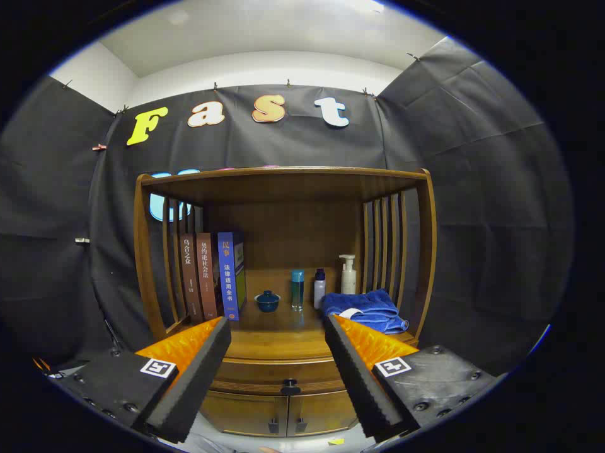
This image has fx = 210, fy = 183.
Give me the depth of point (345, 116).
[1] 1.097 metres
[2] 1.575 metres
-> [1] 1.097 metres
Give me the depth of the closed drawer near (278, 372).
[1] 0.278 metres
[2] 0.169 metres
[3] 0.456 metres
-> [1] 0.278 metres
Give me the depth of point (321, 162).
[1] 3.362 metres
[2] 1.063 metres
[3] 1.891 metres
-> [2] 1.063 metres
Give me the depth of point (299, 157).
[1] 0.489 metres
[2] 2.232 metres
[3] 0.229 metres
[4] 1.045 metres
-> [4] 1.045 metres
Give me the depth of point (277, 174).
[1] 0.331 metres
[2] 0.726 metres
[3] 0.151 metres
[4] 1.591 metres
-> [1] 0.331 metres
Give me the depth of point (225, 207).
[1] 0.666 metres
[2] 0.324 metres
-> [1] 0.666 metres
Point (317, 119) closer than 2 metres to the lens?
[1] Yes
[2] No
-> [1] Yes
